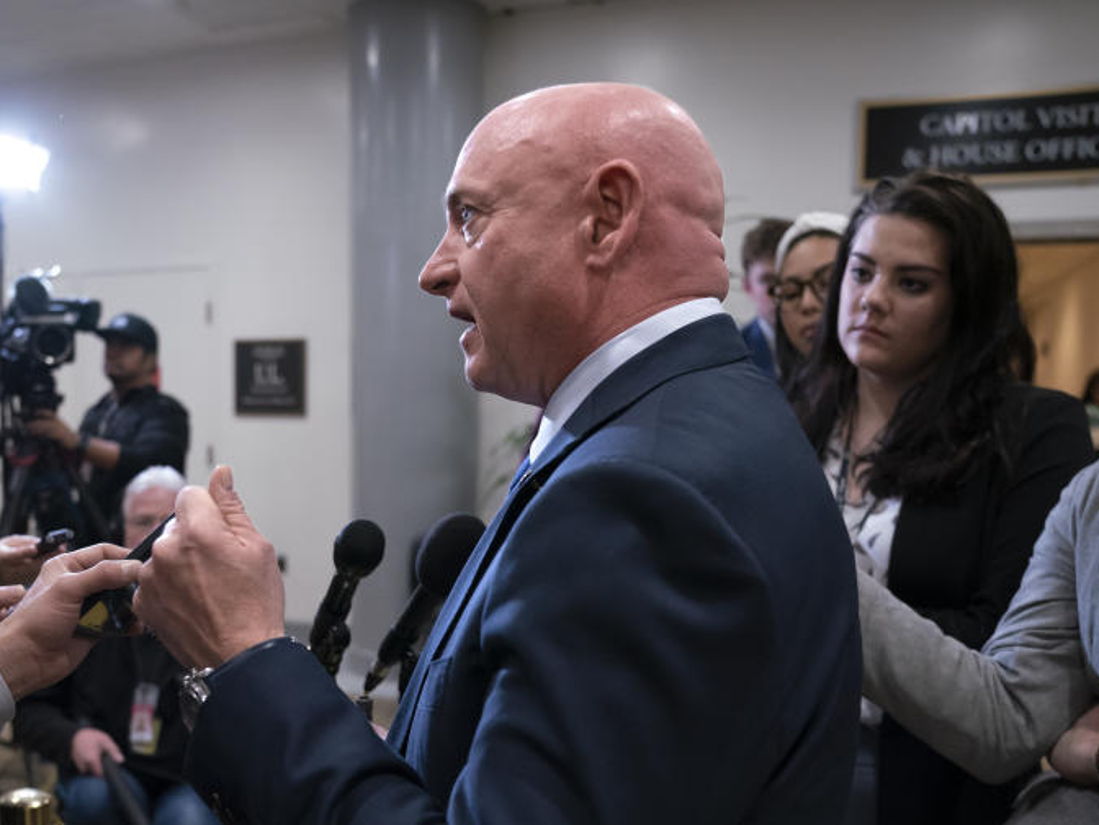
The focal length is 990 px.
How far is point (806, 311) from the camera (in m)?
2.178
